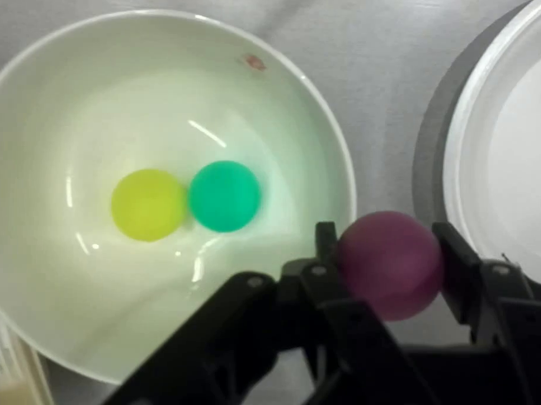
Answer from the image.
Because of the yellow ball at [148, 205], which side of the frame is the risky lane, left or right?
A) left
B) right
A) left
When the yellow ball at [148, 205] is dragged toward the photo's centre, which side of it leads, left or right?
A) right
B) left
A) right
